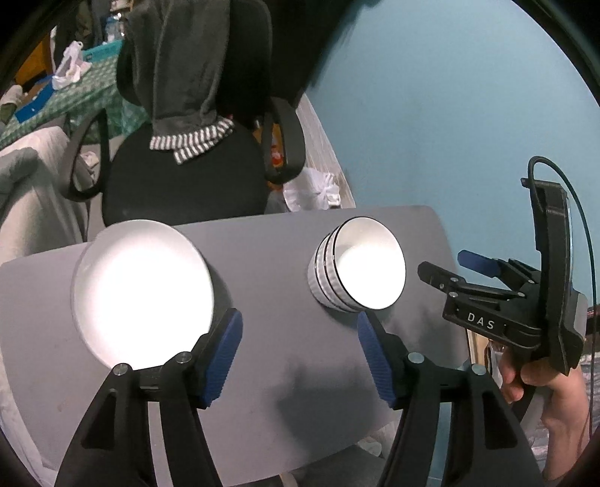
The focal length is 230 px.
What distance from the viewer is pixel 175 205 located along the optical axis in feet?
1.562

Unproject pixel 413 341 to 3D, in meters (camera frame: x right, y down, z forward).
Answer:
(0.182, 0.141, 0.313)

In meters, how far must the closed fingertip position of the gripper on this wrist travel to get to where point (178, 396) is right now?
0.087

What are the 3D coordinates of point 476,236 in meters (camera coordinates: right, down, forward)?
(0.389, -0.035, 0.395)

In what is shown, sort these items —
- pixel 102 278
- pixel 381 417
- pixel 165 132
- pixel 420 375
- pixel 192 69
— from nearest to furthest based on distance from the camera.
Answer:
pixel 420 375 < pixel 102 278 < pixel 381 417 < pixel 192 69 < pixel 165 132

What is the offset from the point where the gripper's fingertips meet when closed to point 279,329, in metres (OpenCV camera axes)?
(-0.021, 0.053, 0.122)

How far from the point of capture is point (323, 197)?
2.487ft

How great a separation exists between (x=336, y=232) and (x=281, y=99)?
481 millimetres

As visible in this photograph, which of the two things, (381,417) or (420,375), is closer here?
(420,375)

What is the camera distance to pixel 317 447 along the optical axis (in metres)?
0.210

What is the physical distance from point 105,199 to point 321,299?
0.552 m

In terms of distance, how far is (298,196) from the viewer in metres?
0.765

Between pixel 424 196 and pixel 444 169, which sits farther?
pixel 424 196

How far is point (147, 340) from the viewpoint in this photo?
18.8cm

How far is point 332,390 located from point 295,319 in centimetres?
10.3

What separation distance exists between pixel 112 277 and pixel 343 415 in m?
0.320

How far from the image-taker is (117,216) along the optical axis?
1.349ft

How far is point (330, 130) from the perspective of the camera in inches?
30.60

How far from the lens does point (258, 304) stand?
255 mm

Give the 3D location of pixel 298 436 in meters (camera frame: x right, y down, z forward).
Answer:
(-0.001, 0.218, 0.210)

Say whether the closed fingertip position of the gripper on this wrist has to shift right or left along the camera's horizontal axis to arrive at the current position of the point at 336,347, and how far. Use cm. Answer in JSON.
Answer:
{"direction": "right", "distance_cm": 4.8}

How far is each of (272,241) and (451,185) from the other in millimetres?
430

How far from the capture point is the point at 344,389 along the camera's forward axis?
252mm

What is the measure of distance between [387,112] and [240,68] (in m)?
0.424

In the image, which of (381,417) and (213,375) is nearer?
(213,375)

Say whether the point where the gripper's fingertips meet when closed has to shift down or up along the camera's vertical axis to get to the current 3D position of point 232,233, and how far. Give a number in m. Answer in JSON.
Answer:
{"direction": "up", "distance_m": 0.058}

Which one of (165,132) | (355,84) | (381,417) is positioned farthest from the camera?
(355,84)
